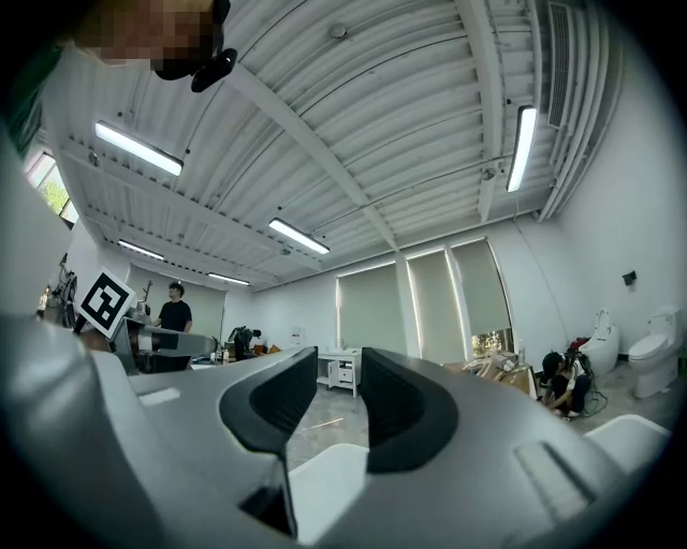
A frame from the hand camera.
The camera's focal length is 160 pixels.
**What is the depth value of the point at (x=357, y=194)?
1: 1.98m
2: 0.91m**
1

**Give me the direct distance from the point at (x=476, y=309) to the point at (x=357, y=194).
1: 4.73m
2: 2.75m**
2

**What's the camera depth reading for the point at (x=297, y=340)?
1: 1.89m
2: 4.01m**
2

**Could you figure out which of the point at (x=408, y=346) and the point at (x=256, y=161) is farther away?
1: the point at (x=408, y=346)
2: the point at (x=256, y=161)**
1

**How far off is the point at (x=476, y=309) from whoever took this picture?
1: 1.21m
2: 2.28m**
2

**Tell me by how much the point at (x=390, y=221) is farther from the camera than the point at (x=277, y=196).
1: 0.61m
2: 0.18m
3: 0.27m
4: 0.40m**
1

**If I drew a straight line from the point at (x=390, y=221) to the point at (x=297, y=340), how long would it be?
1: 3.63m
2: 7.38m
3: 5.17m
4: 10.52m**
1

